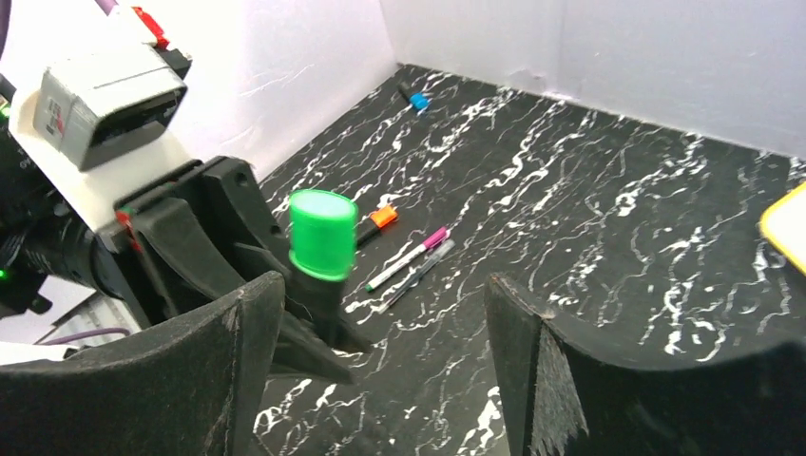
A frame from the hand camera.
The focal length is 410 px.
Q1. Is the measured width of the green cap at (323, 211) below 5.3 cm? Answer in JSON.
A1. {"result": true}

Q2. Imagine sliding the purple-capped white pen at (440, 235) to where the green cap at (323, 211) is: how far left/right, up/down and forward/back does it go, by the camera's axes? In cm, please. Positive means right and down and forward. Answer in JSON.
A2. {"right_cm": -8.2, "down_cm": -1.2, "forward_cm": -43.3}

